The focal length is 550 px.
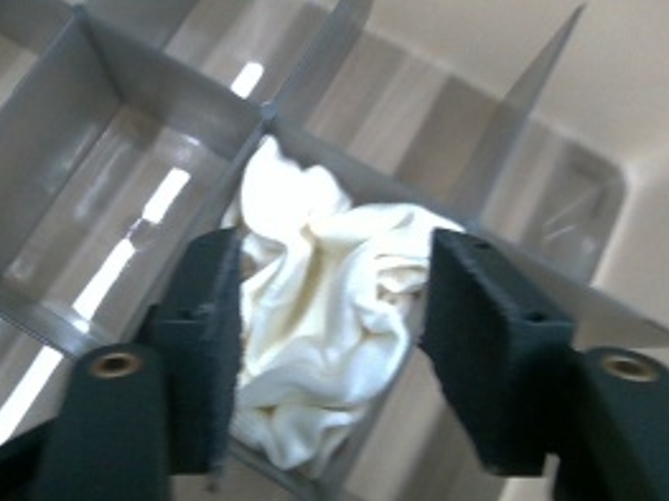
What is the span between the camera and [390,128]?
19.8 cm

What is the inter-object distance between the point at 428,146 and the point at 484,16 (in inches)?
1.78

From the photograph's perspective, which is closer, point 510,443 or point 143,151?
point 510,443

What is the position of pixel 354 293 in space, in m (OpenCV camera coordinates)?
(0.005, 0.011, 0.143)

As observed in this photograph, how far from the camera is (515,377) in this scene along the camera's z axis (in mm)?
73

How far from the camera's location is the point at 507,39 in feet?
0.588

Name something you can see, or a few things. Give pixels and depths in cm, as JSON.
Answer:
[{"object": "crumpled white cloth", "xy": [321, 339], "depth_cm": 14.5}]

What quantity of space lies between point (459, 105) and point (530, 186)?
0.126 feet

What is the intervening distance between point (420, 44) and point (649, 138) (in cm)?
8.3

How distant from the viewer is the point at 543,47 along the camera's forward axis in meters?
0.176

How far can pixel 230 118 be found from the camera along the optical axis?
6.15 inches

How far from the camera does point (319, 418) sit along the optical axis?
0.438 feet

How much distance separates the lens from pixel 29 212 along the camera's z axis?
169 mm

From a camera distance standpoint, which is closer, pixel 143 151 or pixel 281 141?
pixel 281 141

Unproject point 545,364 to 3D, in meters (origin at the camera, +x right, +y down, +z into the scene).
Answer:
(0.026, 0.014, 0.072)

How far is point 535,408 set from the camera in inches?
2.92

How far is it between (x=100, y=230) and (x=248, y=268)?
61mm
